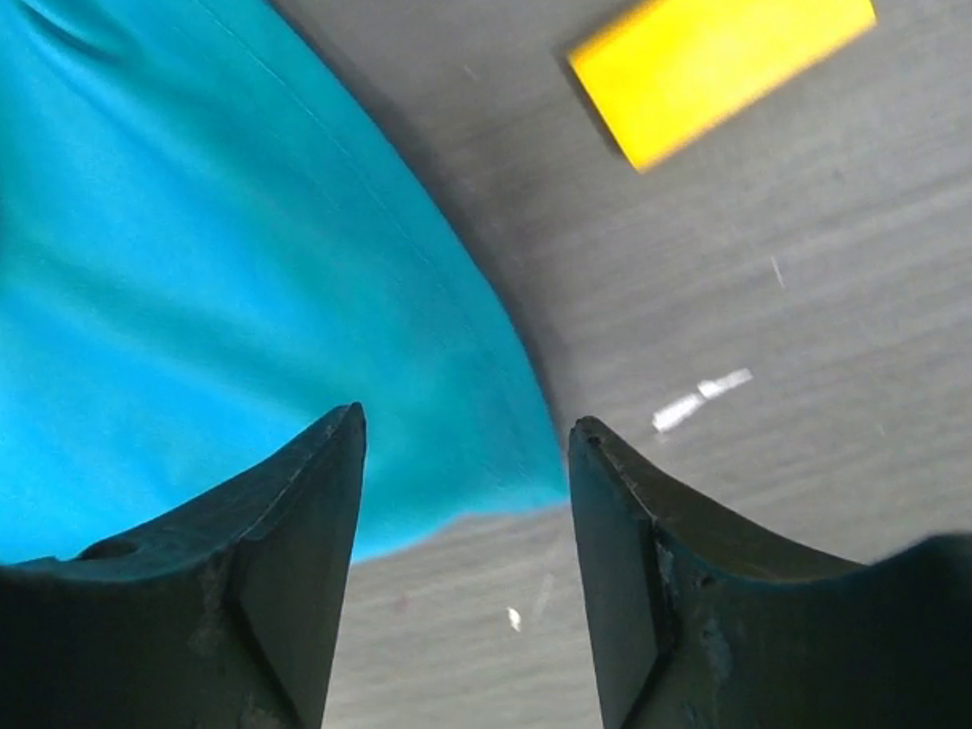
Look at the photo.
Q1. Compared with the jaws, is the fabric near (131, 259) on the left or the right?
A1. I'm going with left.

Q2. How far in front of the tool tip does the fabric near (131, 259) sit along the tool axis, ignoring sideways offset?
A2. It's 44 mm.

